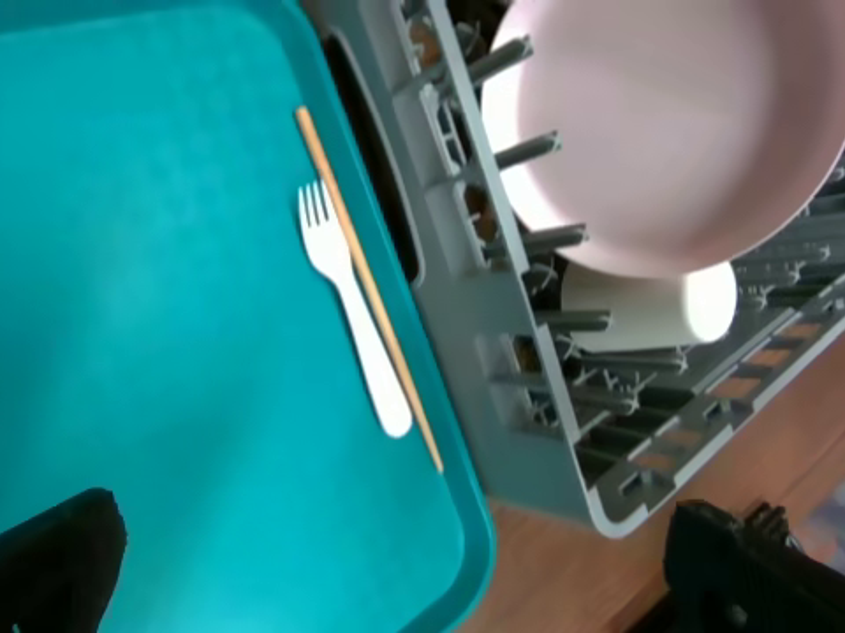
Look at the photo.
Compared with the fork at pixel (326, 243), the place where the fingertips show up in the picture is lower.
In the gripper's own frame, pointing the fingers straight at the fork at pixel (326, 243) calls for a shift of 4.0 centimetres left and 3.4 centimetres down.
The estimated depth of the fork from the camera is 33.0 centimetres.
